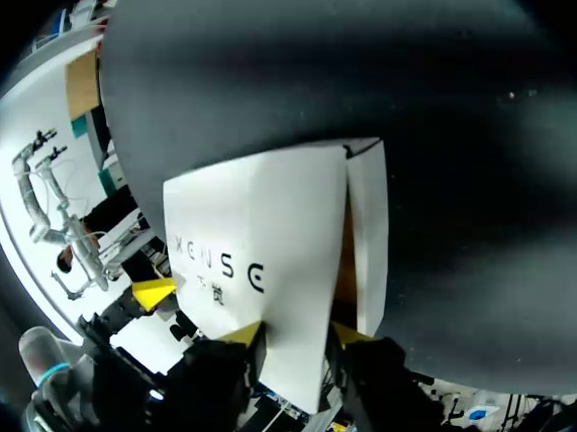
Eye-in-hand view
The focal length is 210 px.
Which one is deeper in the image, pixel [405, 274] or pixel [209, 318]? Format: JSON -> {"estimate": "pixel [209, 318]"}
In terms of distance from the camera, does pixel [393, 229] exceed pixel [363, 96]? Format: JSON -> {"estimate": true}
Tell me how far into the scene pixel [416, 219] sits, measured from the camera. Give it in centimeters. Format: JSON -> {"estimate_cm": 10.3}
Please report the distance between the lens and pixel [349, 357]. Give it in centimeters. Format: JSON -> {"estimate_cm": 6.5}
